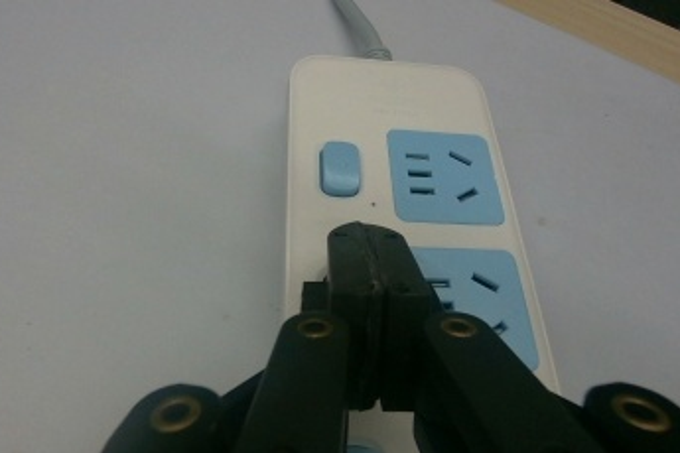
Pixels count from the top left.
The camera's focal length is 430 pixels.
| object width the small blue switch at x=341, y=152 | 1 centimetre. |
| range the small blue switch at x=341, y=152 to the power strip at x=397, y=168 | 2 centimetres. |
